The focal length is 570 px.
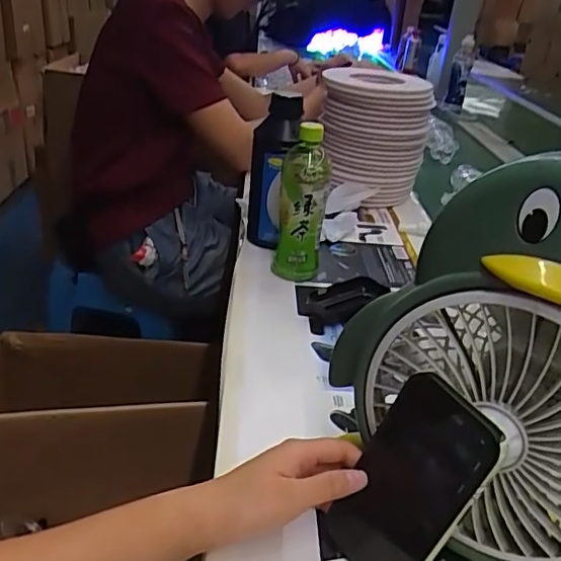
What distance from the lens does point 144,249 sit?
1.11 meters

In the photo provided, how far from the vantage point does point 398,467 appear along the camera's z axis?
17.98 inches

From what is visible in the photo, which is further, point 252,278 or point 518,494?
point 252,278

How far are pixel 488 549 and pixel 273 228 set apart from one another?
53.8 cm

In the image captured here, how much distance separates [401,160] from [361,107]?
0.12 meters

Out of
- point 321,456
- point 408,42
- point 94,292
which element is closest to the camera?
point 321,456

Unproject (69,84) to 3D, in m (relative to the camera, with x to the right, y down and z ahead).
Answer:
(-0.541, -0.502, 1.447)

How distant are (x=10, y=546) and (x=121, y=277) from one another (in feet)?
2.94

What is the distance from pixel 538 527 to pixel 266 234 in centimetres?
55.5

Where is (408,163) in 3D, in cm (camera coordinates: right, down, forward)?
(22.5, -20.6, 99.3)

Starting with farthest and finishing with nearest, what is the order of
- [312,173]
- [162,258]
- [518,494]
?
[162,258] → [312,173] → [518,494]

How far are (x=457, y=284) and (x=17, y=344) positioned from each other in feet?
3.55

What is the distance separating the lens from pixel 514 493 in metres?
0.36

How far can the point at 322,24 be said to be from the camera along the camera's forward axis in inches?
98.63

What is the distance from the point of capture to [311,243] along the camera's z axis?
73.2cm

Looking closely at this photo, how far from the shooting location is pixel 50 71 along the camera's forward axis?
147.4cm

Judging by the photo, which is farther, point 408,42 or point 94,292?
point 408,42

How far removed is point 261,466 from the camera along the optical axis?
15.44 inches

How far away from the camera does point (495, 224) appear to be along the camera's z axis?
1.126 ft

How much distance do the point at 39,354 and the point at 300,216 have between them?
774 mm

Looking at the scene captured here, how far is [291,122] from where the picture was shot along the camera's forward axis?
758 millimetres

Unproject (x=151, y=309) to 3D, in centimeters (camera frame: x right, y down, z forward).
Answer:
(-28.3, 6.3, 123.9)

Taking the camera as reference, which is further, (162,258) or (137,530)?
(162,258)
